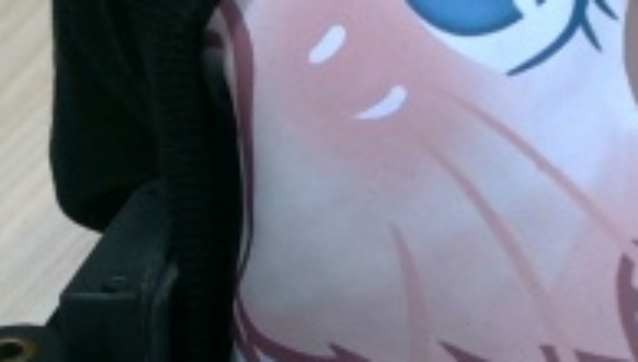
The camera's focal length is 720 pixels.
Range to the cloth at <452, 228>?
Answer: Roughly 5.7 cm.
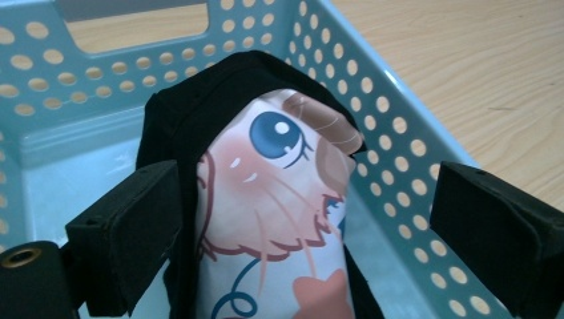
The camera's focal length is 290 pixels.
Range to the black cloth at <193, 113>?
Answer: Roughly 11.3 cm.
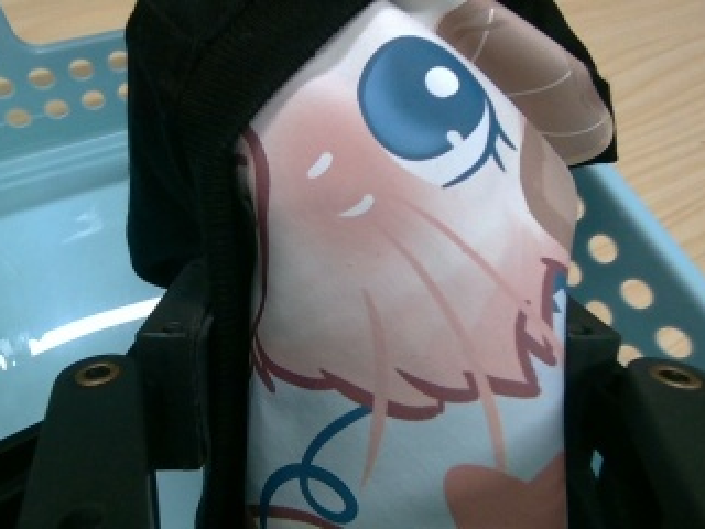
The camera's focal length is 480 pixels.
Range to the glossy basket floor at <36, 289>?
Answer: Roughly 17.7 cm.
